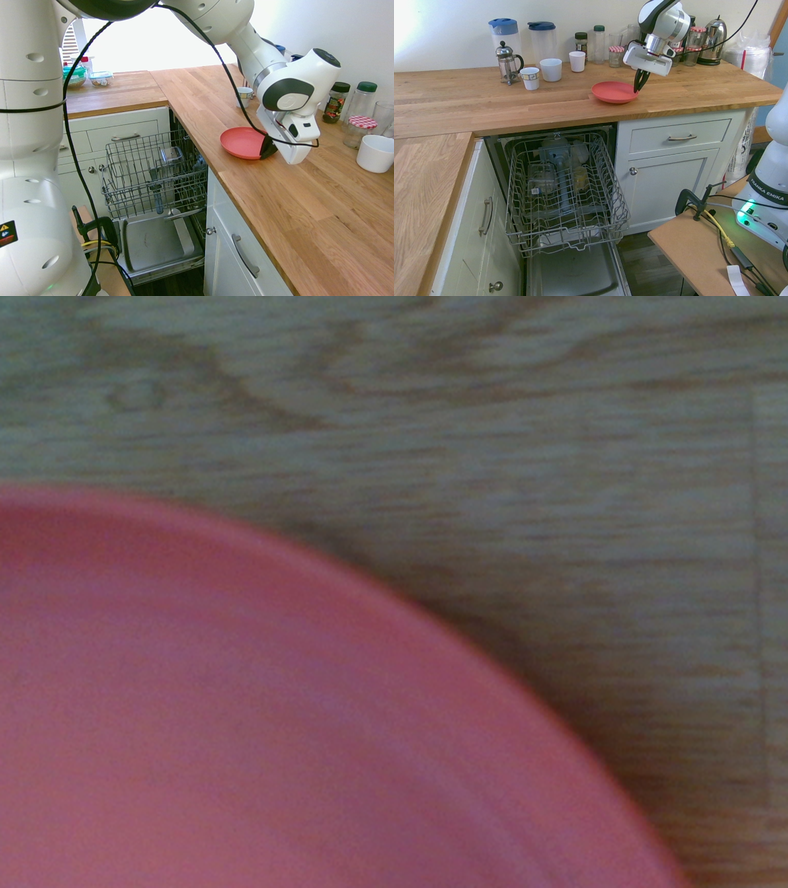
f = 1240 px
Is the coral-red plate at pixel [184, 868] out past 0.22 m from the camera? True or false?
=> false
i need the depth for the spot at [784, 693]
(in meters) Just the number.
=> 0.150
Based on this photo, what's the distance between the coral-red plate at pixel [184, 868] and the spot at [589, 385]? (in meters) Just the number.
=> 0.085
